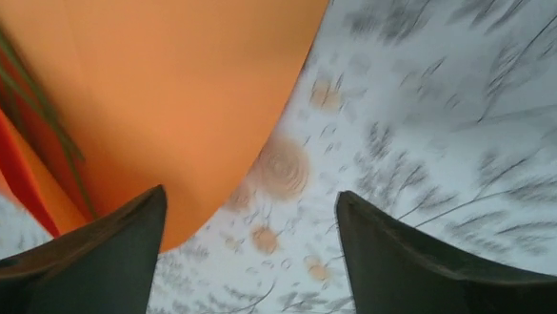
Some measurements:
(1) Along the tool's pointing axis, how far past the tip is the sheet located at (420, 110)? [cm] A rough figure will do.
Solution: About 4 cm.
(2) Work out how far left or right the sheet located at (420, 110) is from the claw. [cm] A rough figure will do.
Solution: It's 7 cm to the right.
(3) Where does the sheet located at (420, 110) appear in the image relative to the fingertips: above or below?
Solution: In the image, the sheet located at (420, 110) is above the fingertips.
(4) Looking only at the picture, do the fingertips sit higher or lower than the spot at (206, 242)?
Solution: The fingertips are higher in the picture.
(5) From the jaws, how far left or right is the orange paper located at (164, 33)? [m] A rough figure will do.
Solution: Looks like 0.05 m to the left.
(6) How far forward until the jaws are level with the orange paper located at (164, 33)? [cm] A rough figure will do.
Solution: 11 cm forward.
